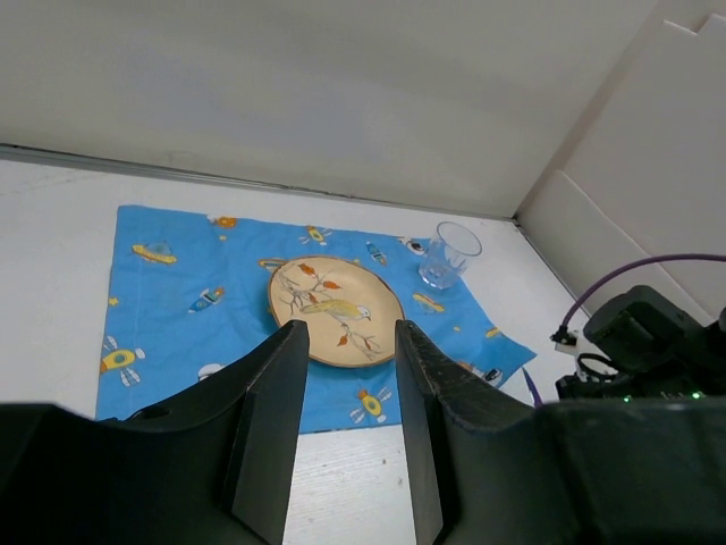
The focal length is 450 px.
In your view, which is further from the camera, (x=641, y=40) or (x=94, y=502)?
(x=641, y=40)

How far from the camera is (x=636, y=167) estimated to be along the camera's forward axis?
867 millimetres

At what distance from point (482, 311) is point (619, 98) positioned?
1.794 feet

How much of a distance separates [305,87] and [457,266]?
37.8 centimetres

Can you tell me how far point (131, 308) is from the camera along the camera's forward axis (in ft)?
1.659

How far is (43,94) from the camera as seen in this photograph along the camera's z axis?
594 mm

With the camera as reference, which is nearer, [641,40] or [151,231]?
[151,231]

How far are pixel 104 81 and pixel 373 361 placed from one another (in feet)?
1.743

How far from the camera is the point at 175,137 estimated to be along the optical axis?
0.696m

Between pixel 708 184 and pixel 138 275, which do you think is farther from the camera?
pixel 708 184

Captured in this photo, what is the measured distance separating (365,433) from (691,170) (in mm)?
739

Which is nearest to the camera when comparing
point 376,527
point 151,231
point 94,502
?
point 94,502

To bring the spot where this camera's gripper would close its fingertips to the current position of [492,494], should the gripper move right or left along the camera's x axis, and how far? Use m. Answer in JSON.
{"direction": "right", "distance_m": 0.020}

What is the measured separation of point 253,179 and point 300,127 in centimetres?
12.6

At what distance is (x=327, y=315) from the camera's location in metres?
0.605

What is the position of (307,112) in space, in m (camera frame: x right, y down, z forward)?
(-0.098, -0.278, 0.743)

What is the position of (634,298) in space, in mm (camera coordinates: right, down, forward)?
(243, 17, 397)

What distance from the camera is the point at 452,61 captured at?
76.3 cm

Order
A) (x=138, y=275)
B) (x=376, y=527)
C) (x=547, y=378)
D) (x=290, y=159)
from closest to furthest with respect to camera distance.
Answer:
(x=376, y=527) → (x=138, y=275) → (x=547, y=378) → (x=290, y=159)

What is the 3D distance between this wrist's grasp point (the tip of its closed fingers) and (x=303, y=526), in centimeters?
34.7

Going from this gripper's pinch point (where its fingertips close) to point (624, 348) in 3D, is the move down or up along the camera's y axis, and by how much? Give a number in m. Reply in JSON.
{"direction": "down", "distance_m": 0.047}

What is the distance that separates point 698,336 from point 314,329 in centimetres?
40.7

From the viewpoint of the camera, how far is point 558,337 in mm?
520

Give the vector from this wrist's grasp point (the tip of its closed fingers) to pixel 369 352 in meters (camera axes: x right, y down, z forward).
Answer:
(0.010, 0.080, 0.435)

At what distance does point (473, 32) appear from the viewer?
73.7 centimetres

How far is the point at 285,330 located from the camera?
0.130 metres

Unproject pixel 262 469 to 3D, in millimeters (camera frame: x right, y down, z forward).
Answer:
(-20, 38, 87)
